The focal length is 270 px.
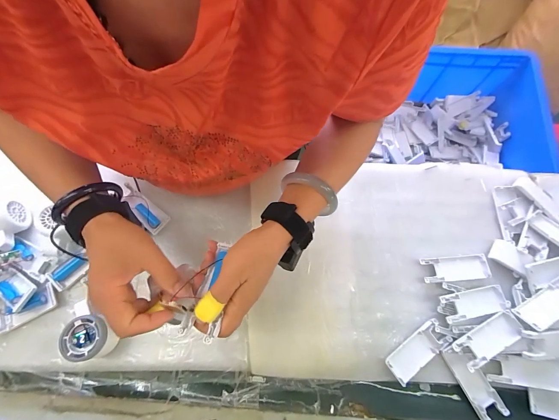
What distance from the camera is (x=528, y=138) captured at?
650mm

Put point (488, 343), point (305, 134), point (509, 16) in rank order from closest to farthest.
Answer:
point (305, 134)
point (488, 343)
point (509, 16)

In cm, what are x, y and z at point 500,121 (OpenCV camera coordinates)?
(60.4, -24.2, 73.4)

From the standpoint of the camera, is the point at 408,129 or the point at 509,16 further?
the point at 509,16

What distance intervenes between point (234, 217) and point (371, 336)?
29.6 cm

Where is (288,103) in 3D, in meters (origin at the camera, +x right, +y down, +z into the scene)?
(0.007, -0.084, 0.213)

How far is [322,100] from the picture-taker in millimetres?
203

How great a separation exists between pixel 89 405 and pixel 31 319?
0.16m

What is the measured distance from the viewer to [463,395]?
0.40m

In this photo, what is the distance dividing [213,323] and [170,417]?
23.5 cm

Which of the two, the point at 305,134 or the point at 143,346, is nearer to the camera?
the point at 305,134

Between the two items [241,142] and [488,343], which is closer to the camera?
[241,142]

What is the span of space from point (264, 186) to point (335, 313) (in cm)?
24.5

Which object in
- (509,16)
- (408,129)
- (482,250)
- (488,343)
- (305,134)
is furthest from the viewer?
(509,16)

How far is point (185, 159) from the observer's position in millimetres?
285

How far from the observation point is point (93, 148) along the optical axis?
0.796 ft

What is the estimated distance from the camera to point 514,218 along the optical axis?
46.8cm

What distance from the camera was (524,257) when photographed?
439 millimetres

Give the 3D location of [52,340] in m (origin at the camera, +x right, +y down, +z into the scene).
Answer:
(-0.345, 0.199, 0.409)

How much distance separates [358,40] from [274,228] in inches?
6.82

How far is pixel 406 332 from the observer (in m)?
0.42

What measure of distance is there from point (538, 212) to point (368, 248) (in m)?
0.29

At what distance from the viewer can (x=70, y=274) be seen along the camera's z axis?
0.43 metres
